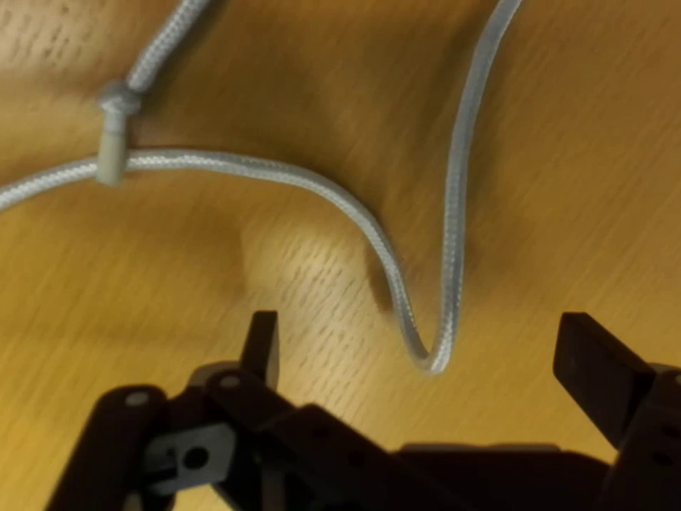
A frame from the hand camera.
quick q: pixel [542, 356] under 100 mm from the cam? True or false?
false
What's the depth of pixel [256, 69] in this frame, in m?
around 0.163 m
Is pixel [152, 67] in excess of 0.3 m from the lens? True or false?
false
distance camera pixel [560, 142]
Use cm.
around 19.5 cm
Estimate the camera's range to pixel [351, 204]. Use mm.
around 180 mm
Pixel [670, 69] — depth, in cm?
around 19.7 cm
